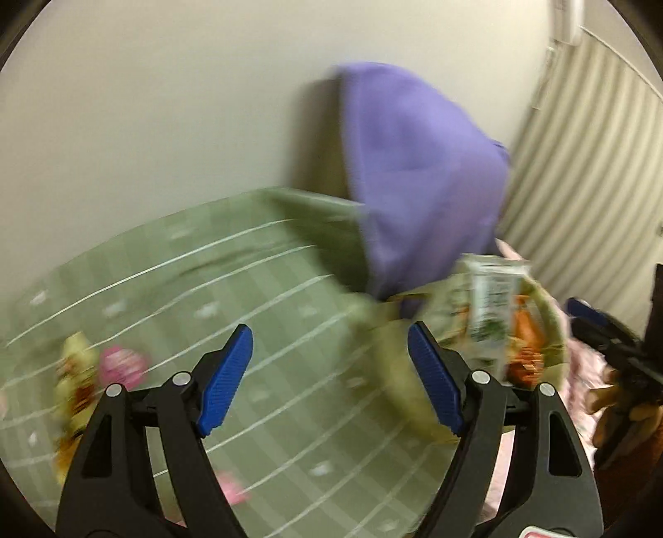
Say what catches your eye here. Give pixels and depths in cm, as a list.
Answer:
- purple pillow [418,174]: 29.4 cm
- trash bag [407,376]: 22.9 cm
- green checked bedsheet [232,282]: 24.8 cm

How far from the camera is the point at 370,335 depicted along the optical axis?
288 millimetres

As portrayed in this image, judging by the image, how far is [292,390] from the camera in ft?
0.762

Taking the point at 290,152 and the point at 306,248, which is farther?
the point at 306,248

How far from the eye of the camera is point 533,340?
0.829 feet

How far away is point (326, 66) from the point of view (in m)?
0.224

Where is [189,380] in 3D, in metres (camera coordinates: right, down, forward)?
(-0.046, 0.038, 0.069)

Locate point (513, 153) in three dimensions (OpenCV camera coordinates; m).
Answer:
(1.382, -0.843, 1.398)

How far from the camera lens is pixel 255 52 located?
166 mm

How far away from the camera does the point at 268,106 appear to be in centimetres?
22.2

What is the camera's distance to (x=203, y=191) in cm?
24.0

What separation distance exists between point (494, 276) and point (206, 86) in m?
0.350

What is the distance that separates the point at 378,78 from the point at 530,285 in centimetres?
34.0

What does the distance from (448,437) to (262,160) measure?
1.210 ft

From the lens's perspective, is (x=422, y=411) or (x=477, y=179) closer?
(x=422, y=411)

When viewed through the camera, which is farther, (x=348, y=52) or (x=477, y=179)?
(x=477, y=179)

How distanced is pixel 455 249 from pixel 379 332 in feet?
1.178

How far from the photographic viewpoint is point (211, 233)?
235mm
